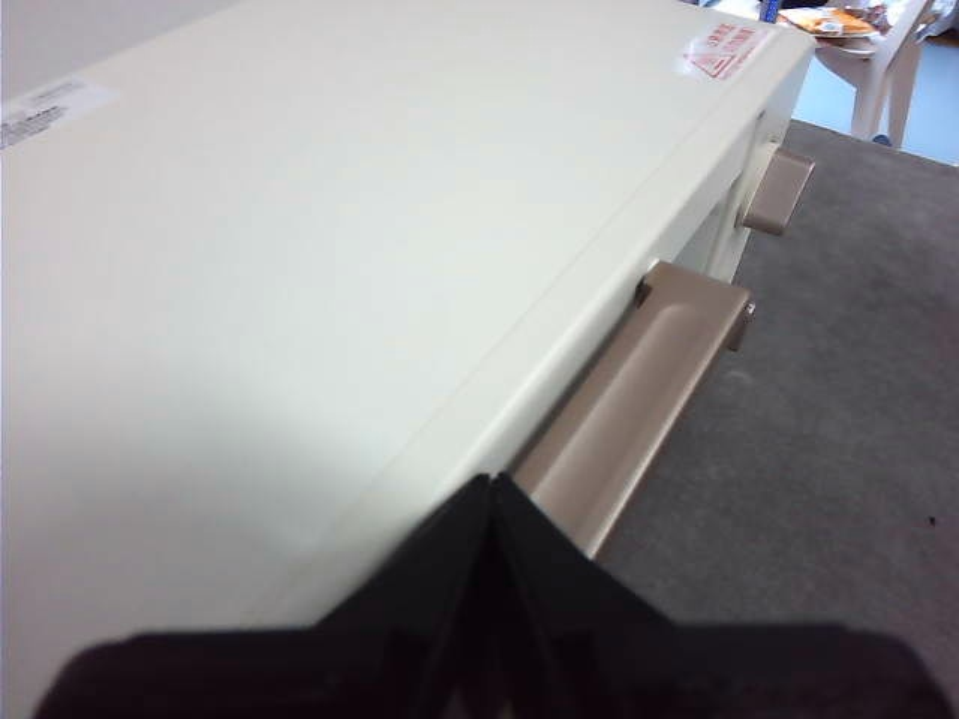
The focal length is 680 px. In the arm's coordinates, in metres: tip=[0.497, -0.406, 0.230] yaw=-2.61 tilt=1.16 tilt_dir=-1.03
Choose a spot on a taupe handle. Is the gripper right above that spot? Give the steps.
Taupe handle: pixel (588, 463)
Where the gripper would land: (496, 523)
Offset right in the image ≈ 0.019 m
Offset up in the image ≈ 0.020 m
Image right, in the arm's axes = (cos(yaw), sin(yaw)) = (cos(-2.61), sin(-2.61)) = (-0.862, -0.507)
Image up, in the arm's axes = (-sin(yaw), cos(yaw)) = (0.507, -0.862)
Move = offset right · image right + offset up · image up = 0.019 · (-0.862, -0.507) + 0.020 · (0.507, -0.862) = (-0.006, -0.027) m
Target = tip + move = (0.497, -0.406) + (-0.006, -0.027) = (0.491, -0.433) m
Length of the move = √((-0.006)² + (-0.027)²) = 0.028 m
Lined up (within 0.02 m)? 0.028 ≥ 0.02, so no
